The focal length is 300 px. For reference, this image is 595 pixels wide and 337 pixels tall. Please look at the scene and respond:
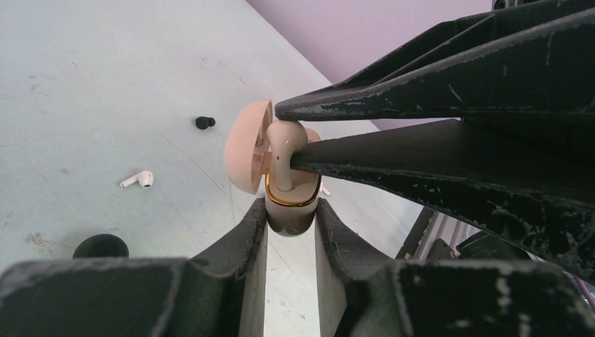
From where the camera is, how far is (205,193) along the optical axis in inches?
13.91

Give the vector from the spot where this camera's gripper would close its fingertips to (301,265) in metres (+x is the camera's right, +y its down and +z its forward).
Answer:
(0.004, 0.096, 0.210)

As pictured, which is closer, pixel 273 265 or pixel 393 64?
pixel 393 64

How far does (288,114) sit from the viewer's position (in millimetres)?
108

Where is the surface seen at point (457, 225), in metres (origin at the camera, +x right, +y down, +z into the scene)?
(0.311, 0.111, 0.590)

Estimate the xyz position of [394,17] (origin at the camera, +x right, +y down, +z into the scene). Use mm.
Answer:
(197, -315, 621)

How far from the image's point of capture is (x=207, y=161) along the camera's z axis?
0.383 metres

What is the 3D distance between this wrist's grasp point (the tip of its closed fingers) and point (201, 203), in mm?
222

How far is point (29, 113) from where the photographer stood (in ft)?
1.008

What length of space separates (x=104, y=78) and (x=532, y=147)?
0.449 m

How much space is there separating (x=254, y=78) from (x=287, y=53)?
176 millimetres

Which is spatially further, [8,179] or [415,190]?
[8,179]

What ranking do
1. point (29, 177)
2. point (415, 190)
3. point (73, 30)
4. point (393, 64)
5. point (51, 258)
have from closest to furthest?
point (415, 190)
point (393, 64)
point (51, 258)
point (29, 177)
point (73, 30)

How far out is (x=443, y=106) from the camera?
0.077 meters

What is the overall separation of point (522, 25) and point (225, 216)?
12.50 inches

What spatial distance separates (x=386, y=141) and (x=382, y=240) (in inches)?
15.03

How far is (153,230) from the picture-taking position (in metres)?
0.297

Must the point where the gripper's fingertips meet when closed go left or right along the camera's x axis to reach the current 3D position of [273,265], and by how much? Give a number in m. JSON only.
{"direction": "left", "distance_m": 0.027}

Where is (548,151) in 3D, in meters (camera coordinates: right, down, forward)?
(0.071, -0.005, 0.085)

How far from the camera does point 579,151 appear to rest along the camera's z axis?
0.079 meters

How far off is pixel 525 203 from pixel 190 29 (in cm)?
60.3

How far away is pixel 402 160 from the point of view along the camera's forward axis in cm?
9.4

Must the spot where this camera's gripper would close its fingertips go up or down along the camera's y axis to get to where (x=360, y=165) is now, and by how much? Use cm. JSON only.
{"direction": "up", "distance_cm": 1.9}

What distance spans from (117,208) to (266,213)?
0.233m

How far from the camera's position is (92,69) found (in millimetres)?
382

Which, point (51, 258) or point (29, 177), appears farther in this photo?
point (29, 177)

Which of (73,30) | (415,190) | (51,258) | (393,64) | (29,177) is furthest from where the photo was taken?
(73,30)
